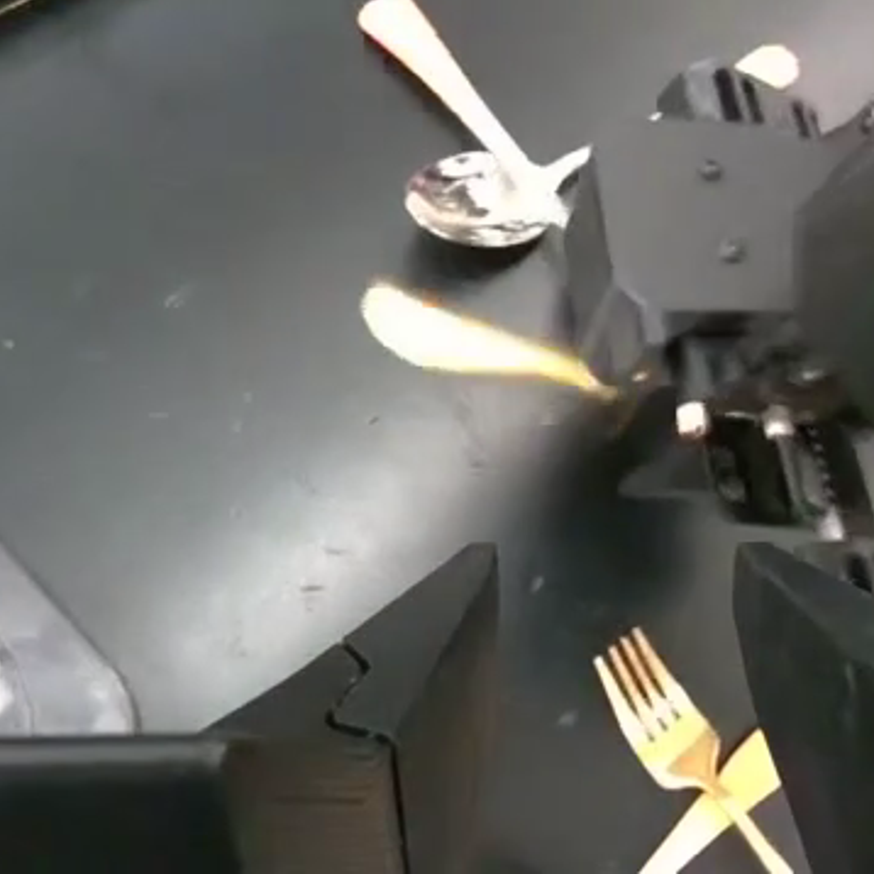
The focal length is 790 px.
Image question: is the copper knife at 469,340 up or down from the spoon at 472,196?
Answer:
Down.
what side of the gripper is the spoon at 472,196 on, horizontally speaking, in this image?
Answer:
Left.
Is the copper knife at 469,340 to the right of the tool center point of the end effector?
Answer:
No.
